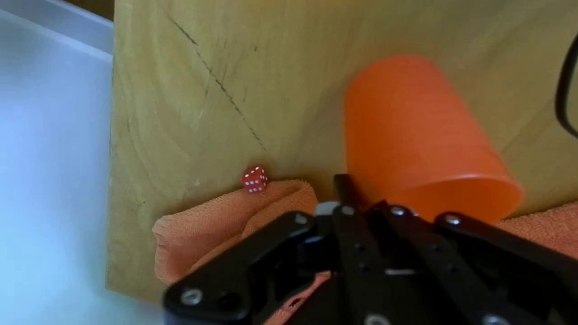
Which is nearer in depth, the orange towel at pixel 226,235 or the red die at pixel 255,178? The red die is closer.
Which is nearer to us in this shot, point 84,107 or the orange cup at pixel 415,131? Looks like the orange cup at pixel 415,131.
Give me the range from the camera to point 181,165. A rough figure will do. The camera is 272 mm from point 181,165.
How far off is point 488,126 from whoever took this picture? A rough figure will do. It's roughly 214 mm from the lens.
Depth estimate for point 281,112, please. A rough figure will do. Its depth is about 231 mm.
Find the depth of point 251,312. A rough figure will do. About 89 mm from the camera.
The red die at pixel 255,178 from the orange cup at pixel 415,131, distance? A rough figure will do. About 134 mm, straight-line.
What's the spatial distance between the orange towel at pixel 226,235 and point 340,49? A rough figure will do. That's roughly 182 mm.
